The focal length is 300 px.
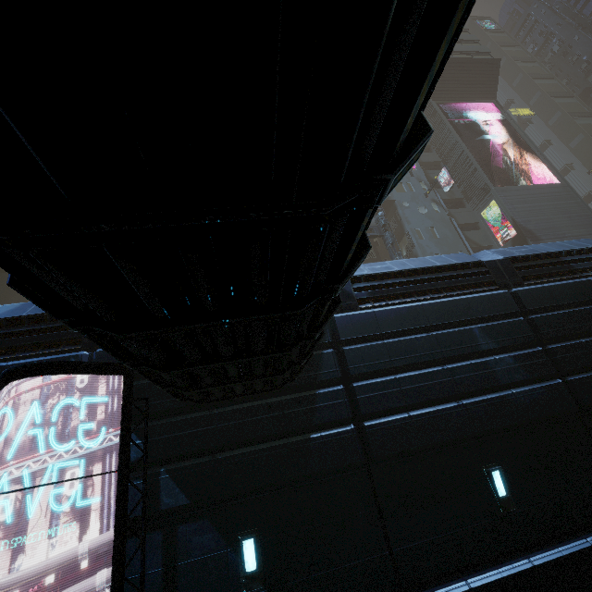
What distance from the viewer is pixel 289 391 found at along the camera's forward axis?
732 centimetres

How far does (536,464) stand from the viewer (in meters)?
7.13

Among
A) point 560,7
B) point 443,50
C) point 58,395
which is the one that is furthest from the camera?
point 560,7

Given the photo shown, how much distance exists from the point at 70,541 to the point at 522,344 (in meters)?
11.6

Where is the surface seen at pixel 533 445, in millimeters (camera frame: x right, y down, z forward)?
(5883, 3704, 7340)

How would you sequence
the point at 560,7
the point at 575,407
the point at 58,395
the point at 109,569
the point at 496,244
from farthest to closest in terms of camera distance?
1. the point at 560,7
2. the point at 496,244
3. the point at 575,407
4. the point at 58,395
5. the point at 109,569

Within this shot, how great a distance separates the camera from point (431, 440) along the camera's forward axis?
22.8 ft

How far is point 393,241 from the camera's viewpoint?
23.6 metres

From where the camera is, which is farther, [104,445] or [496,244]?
[496,244]

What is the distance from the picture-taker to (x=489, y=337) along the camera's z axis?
841cm

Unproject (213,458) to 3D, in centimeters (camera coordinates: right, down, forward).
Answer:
(-177, 346, 632)

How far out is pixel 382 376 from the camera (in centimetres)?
775

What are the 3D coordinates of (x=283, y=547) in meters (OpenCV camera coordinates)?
(-0.25, 5.00, 5.90)

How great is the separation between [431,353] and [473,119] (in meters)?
47.0

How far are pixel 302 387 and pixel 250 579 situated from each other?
12.1 ft

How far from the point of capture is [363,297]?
9.10m

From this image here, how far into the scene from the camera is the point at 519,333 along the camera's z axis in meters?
8.57

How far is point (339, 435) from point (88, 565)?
17.4ft

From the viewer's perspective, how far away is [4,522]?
5473mm

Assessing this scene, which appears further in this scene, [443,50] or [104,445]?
[104,445]

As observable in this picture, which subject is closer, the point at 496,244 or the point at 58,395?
the point at 58,395

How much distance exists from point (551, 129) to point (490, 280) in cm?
6303

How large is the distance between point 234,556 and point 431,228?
28541mm
